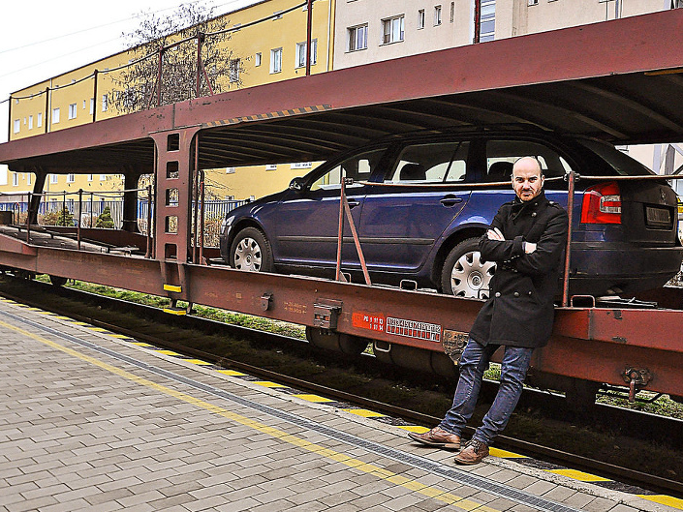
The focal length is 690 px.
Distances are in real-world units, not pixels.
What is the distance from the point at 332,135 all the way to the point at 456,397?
14.1ft

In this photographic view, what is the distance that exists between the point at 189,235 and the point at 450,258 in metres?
3.33

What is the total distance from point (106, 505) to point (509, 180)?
3.99 meters

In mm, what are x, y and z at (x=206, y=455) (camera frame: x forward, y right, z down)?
(4596, -910, 1347)

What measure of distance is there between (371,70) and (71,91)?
3666 centimetres

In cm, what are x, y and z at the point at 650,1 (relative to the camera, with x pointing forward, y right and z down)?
(1873, 827, -683)

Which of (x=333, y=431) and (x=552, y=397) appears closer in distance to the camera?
(x=333, y=431)

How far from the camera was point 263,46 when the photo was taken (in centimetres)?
2989

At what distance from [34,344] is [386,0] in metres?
22.3

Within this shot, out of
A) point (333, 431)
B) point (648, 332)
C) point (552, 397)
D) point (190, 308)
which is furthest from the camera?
point (190, 308)

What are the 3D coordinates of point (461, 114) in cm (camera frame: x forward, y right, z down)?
(660, 115, -135)

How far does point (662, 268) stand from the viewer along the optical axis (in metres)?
5.46

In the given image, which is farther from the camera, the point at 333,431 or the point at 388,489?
the point at 333,431

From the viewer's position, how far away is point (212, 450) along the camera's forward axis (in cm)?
470

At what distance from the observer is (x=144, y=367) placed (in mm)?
7199

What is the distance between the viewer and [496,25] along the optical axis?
22408 millimetres

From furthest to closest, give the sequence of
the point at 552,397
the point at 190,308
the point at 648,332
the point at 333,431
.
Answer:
1. the point at 190,308
2. the point at 552,397
3. the point at 333,431
4. the point at 648,332

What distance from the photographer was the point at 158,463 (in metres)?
4.40

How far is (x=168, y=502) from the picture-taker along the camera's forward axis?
3.77 m

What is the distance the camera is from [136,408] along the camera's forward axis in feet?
18.5

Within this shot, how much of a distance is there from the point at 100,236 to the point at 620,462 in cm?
1083

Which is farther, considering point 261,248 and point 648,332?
point 261,248

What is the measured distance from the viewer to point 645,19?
4.04 m
